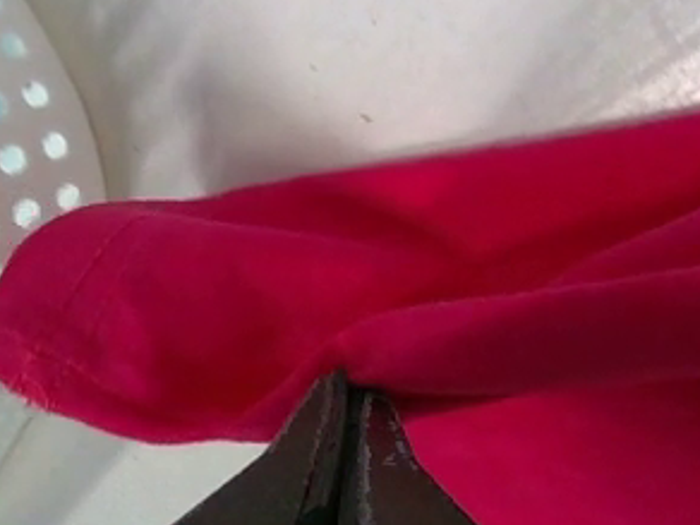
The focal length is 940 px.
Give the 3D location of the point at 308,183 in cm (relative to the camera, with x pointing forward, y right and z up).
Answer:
(17.0, -0.7, 1.4)

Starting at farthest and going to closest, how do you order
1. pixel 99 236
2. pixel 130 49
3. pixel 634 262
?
pixel 130 49, pixel 99 236, pixel 634 262

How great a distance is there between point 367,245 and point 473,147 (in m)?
0.024

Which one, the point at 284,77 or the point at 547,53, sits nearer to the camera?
the point at 547,53

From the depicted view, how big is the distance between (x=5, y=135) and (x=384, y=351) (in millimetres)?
99

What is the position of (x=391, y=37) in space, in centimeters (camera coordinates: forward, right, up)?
(15.9, 0.7, 3.8)

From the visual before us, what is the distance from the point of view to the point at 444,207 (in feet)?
0.480

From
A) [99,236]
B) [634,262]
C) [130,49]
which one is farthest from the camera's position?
[130,49]

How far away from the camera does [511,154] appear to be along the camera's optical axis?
0.140 meters

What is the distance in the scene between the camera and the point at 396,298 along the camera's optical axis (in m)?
0.150

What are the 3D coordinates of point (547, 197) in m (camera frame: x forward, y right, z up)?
(0.135, 0.029, 0.009)

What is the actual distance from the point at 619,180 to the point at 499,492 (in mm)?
56

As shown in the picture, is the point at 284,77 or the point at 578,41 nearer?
the point at 578,41

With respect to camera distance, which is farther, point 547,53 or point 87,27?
point 87,27

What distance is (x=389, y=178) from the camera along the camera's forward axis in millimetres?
156

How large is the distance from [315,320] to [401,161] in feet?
0.100

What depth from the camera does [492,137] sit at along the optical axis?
0.152 m

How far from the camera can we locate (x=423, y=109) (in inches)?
6.29

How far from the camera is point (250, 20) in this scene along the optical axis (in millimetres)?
179

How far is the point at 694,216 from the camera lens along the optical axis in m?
0.119

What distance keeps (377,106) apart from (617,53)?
0.047 m

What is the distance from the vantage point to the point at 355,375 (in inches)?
5.46

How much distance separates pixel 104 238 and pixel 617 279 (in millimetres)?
97
